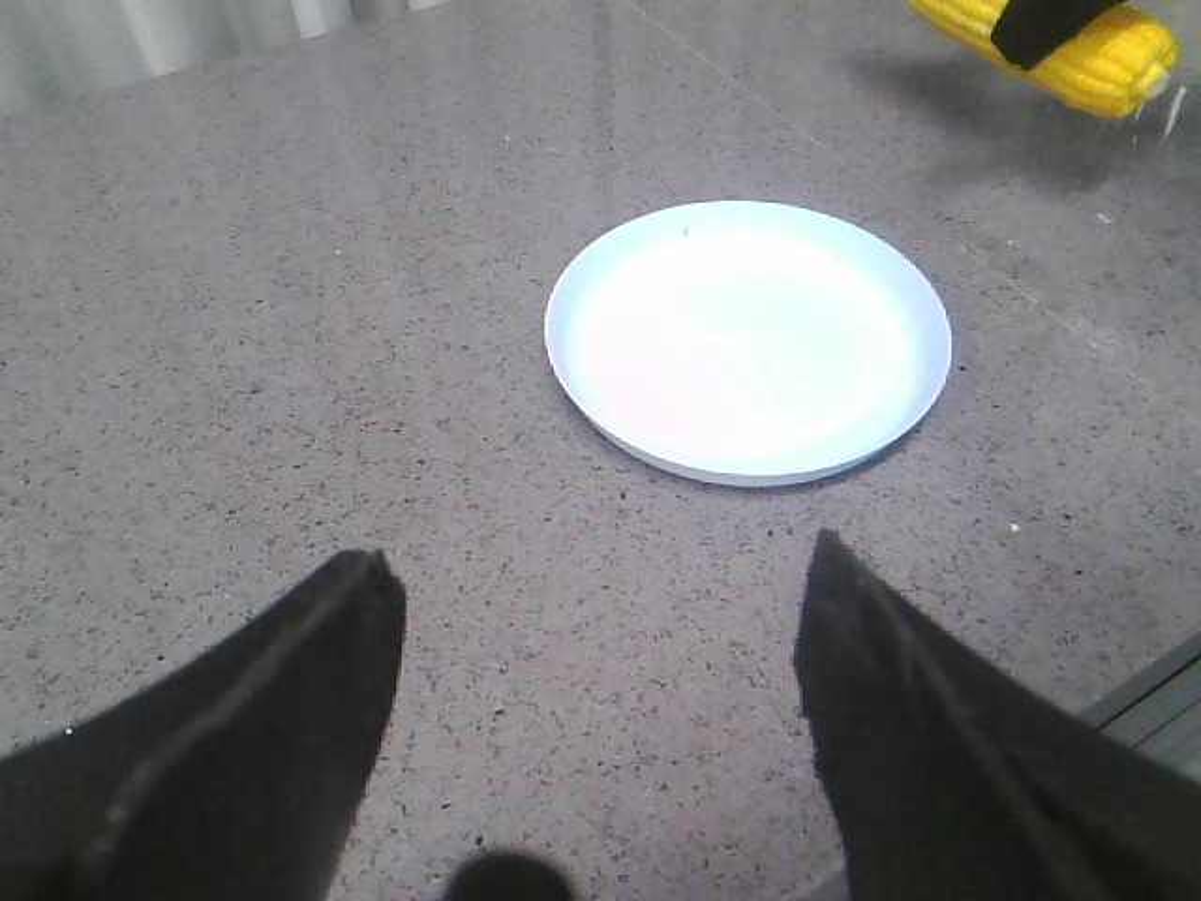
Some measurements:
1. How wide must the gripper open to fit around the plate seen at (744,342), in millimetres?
181 mm
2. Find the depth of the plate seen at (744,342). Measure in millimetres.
434 mm
